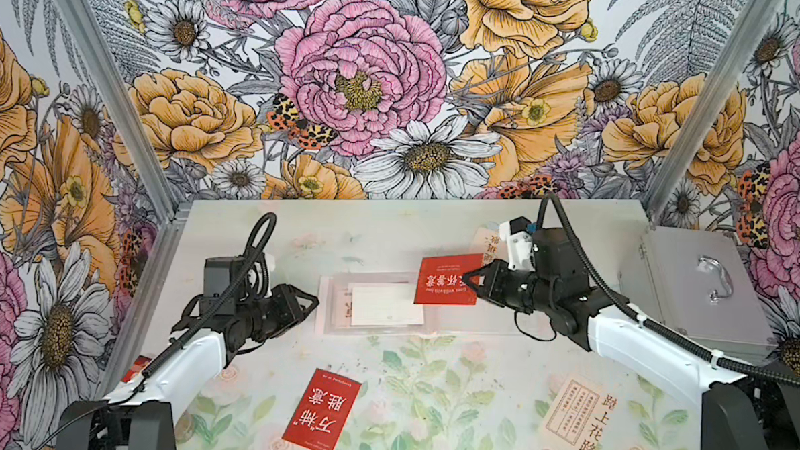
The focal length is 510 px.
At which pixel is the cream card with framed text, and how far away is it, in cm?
(580, 412), 90.8 cm
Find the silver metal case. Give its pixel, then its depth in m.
(708, 283), 0.914 m
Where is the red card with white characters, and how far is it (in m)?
(319, 420), 0.900 m
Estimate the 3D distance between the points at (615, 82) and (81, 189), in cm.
105.2
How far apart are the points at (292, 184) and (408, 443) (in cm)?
66.9
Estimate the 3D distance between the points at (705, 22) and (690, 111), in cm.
19.4
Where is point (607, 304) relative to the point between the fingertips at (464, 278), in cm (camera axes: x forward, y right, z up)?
-24.3, 14.6, -2.1
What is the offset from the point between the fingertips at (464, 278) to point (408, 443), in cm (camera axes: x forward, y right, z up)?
-1.1, -9.9, -28.4
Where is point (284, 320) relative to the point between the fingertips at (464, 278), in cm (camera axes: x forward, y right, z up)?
-8.1, -29.7, -6.2
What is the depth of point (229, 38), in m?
0.96
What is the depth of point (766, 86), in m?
0.91
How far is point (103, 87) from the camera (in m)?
0.99
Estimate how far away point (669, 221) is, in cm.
122.9
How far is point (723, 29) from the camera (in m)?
0.95
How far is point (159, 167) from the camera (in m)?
1.18
